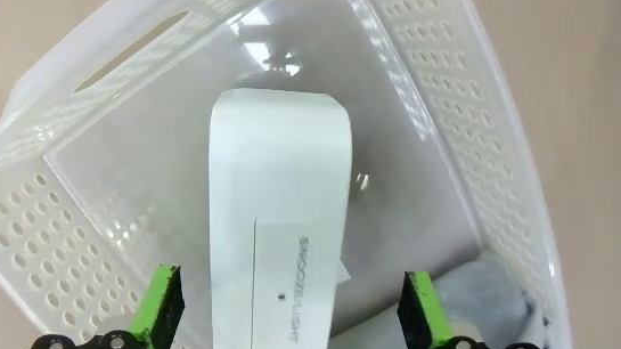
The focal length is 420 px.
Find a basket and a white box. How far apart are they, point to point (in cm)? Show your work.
Basket: at (49, 246), depth: about 18.8 cm
White box: at (278, 201), depth: about 13.5 cm
Gap across the image: about 11.6 cm
Depth gap = 18.8 - 13.5 = 5.3 cm
Distance = sqrt(gap across the image^2 + depth gap^2) = sqrt(11.6^2 + 5.3^2) = 12.8 cm
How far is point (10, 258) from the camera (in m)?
0.164
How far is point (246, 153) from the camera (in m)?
0.130
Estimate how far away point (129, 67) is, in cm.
19.6
